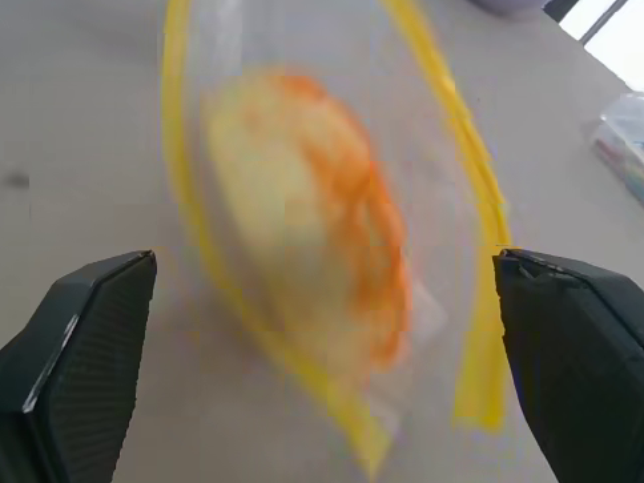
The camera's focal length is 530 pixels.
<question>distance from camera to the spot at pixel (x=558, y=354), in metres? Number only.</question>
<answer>0.079</answer>
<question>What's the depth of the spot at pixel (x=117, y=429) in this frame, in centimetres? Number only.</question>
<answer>7.7</answer>
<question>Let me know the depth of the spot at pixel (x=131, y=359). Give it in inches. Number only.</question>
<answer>3.3</answer>
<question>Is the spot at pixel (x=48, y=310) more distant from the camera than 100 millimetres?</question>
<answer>No.</answer>
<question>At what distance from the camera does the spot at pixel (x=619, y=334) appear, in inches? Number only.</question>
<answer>2.7</answer>
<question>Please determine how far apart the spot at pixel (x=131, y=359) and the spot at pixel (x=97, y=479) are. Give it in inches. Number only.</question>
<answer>0.8</answer>
